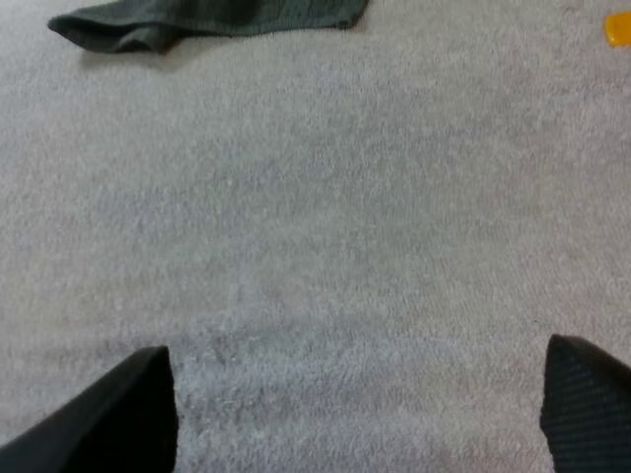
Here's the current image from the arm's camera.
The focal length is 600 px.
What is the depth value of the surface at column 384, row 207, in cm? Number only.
34.2
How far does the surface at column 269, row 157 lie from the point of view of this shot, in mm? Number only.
401
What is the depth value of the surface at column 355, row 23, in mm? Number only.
454
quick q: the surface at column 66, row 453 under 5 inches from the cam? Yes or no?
Yes
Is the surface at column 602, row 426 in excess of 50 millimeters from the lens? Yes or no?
Yes
